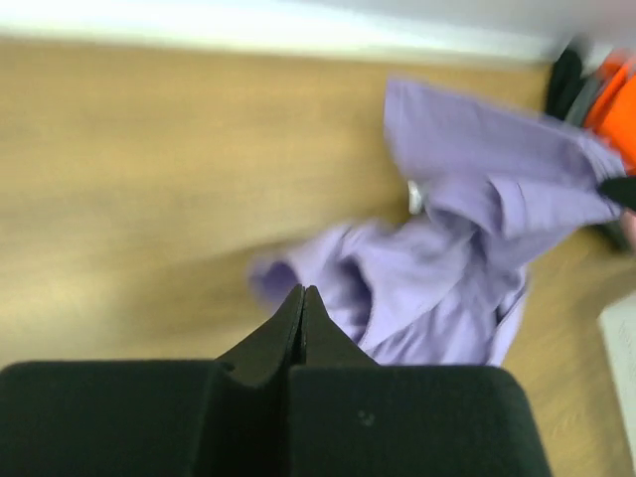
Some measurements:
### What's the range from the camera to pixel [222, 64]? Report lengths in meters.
Roughly 0.377 m.

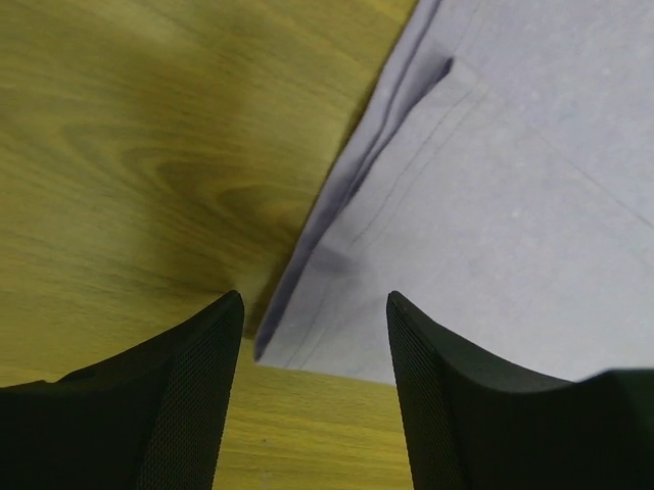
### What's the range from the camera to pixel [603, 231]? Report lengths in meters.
Roughly 0.204 m.

